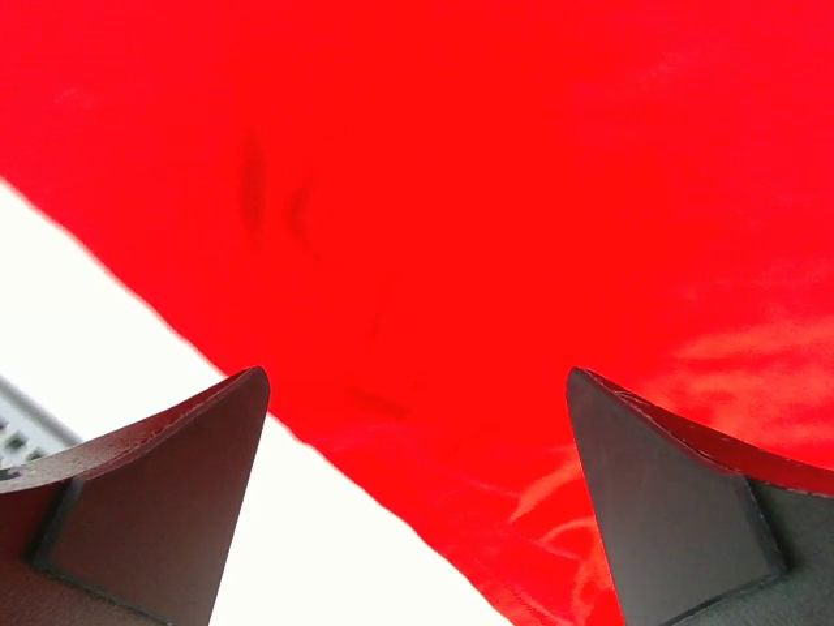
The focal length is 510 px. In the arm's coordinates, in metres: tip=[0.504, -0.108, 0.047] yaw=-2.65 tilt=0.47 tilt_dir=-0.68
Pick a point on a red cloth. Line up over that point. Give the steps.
Red cloth: pixel (521, 196)
Going straight down, the gripper lands at: (434, 329)
Offset right in the picture ≈ 0.025 m
Offset up in the picture ≈ 0.048 m
Picture right, in the arm's axes = (cos(yaw), sin(yaw)) = (cos(-2.65), sin(-2.65)) = (-0.882, -0.472)
Picture up, in the arm's axes = (-sin(yaw), cos(yaw)) = (0.472, -0.882)
Move = offset right × picture right + offset up × picture up = 0.025 × (-0.882, -0.472) + 0.048 × (0.472, -0.882) = (0.001, -0.054) m
Target = tip + move = (0.504, -0.108) + (0.001, -0.054) = (0.505, -0.162) m
Length of the move = √(0.001² + (-0.054)²) = 0.054 m
Already lined up (within 0.02 m)? 0.054 ≥ 0.02, so no
